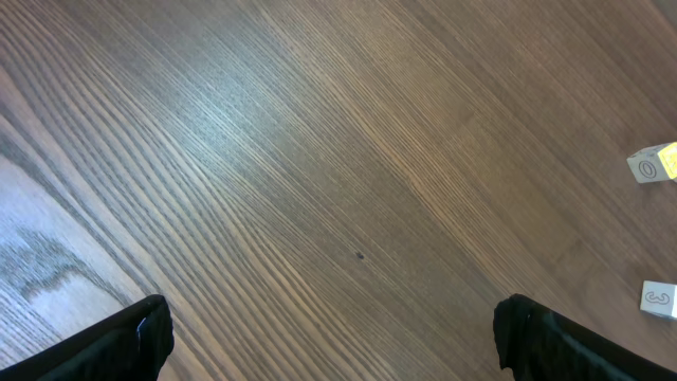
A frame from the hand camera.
What's the depth of the surface at (579,165) in this frame? Report lengths in cm. Just the number. 35.0
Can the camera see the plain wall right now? No.
Estimate the distance that separates the table located at (316,159) and the surface at (208,73). Report lengths in cm. Just the number. It may not be in the frame, in which case answer NOT_FOUND. 11.5
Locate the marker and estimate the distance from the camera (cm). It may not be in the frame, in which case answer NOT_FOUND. NOT_FOUND
Need to know if the surface at (591,301) is further from the camera than the surface at (191,204). Yes.
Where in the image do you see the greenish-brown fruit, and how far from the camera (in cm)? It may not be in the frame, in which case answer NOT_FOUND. NOT_FOUND
